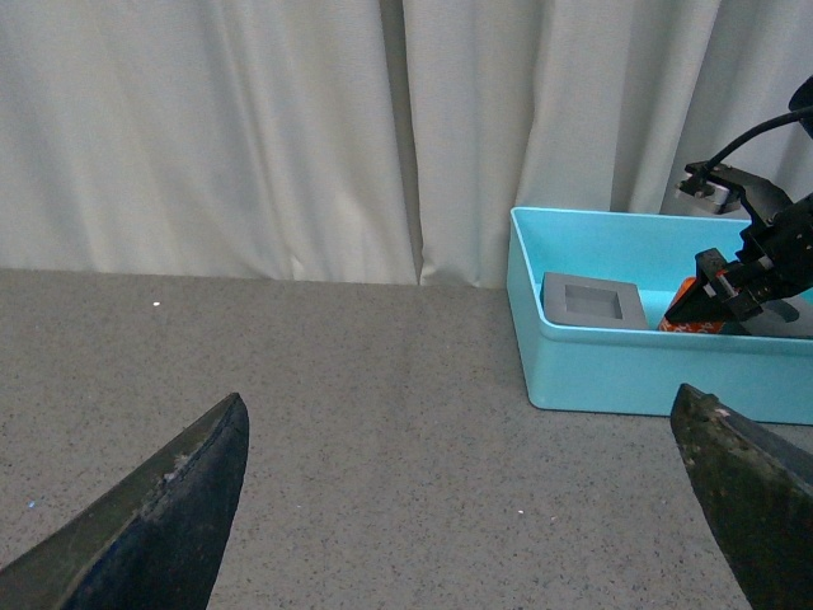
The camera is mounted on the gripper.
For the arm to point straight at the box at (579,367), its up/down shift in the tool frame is 18.9 centimetres down.
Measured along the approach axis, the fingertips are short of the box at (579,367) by 26.9 centimetres.
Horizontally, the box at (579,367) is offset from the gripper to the right.
